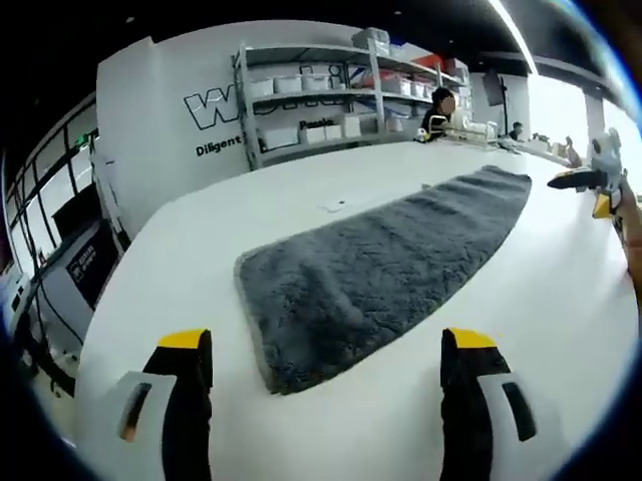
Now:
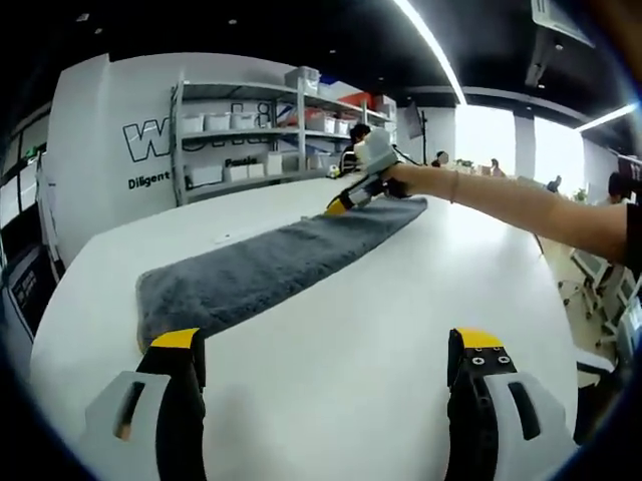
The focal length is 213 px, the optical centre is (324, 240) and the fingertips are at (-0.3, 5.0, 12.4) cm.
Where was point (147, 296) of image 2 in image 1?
[257, 287]
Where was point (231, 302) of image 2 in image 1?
[395, 301]
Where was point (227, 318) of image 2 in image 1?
[398, 326]
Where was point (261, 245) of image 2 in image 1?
[396, 218]
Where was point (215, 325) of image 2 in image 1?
[383, 338]
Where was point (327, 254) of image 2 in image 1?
[478, 235]
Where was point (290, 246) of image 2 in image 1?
[432, 221]
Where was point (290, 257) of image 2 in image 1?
[439, 236]
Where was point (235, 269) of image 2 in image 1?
[379, 251]
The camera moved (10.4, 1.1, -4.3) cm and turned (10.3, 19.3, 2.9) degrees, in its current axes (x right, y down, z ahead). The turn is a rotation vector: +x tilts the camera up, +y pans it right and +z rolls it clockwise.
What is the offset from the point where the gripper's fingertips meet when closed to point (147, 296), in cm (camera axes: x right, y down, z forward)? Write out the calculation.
Same point in image 1: (257, 287)
Lens distortion: too large to triangulate
Estimated depth ≈ 18.9 cm
Right of the camera ≈ -22.1 cm
Down from the camera ≈ 6.9 cm
From the fingertips = (right, down, depth) − fingertips = (-22.1, 6.9, 18.9) − (-0.3, 5.0, 12.4) = (-21.8, 1.9, 6.5) cm
Would the fingertips close on that exact spot? no
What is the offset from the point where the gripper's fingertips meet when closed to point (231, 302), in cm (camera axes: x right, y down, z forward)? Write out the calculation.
Same point in image 1: (395, 301)
Lens distortion: too large to triangulate
Estimated depth ≈ 20.0 cm
Right of the camera ≈ -9.7 cm
Down from the camera ≈ 6.4 cm
From the fingertips = (right, down, depth) − fingertips = (-9.7, 6.4, 20.0) − (-0.3, 5.0, 12.4) = (-9.4, 1.4, 7.6) cm
Would the fingertips close on that exact spot? no
